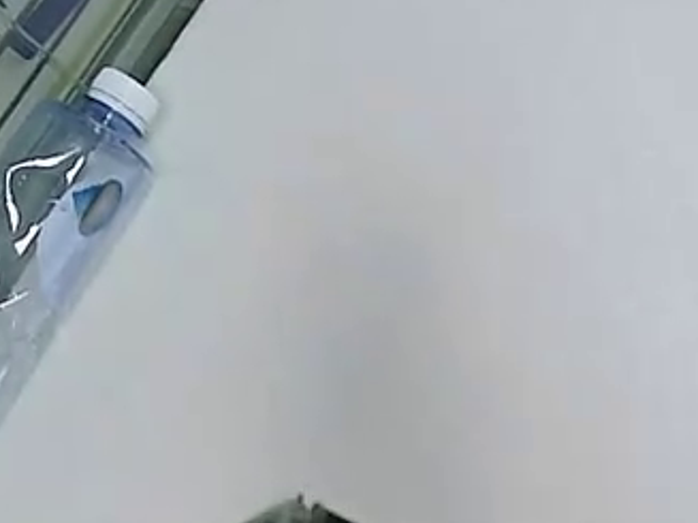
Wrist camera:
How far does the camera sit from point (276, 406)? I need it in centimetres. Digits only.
39
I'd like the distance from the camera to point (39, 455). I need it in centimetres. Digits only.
44
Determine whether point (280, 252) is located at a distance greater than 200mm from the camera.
yes
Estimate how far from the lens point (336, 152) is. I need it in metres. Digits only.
0.44
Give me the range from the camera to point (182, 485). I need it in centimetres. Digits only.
39
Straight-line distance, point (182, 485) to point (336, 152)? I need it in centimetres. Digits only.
16
